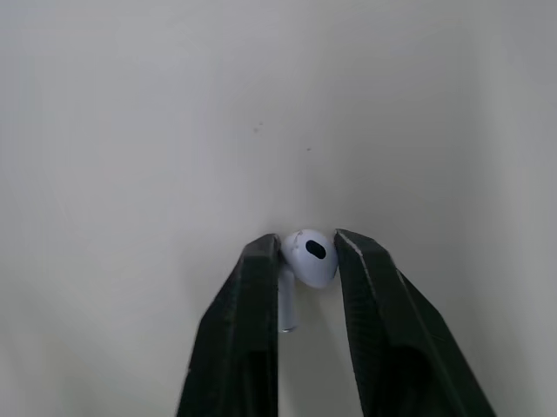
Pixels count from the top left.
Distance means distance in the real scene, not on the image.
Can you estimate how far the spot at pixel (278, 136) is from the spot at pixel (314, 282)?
4.2 centimeters.

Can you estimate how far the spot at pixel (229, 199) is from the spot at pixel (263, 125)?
2.3 centimeters.

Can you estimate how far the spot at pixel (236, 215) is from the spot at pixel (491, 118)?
7.5 centimeters.

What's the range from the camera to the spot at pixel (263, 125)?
9.5 centimeters.

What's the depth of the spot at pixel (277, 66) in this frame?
9.1 centimeters.

